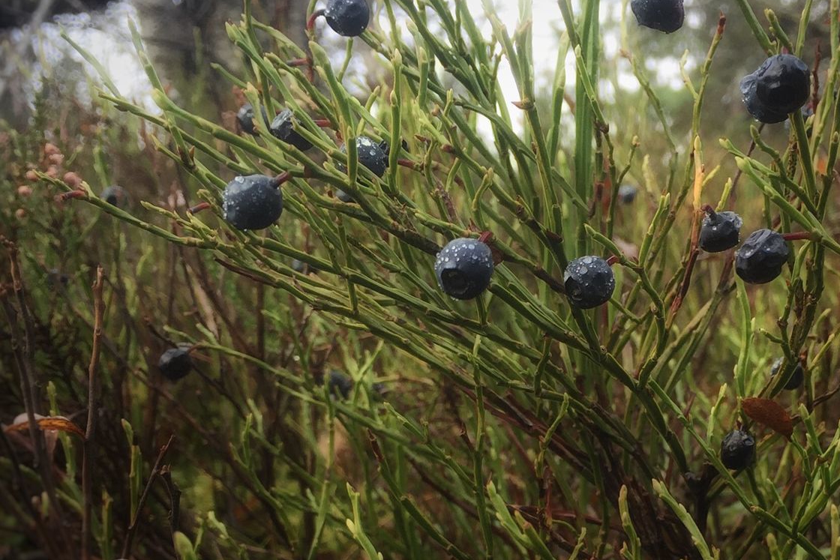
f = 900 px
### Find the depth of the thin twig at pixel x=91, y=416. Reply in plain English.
The depth is 5.5 in.

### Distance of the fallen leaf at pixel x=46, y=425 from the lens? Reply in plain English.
6.1 in from the camera.

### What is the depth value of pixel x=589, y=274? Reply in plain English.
That's 5.7 in.

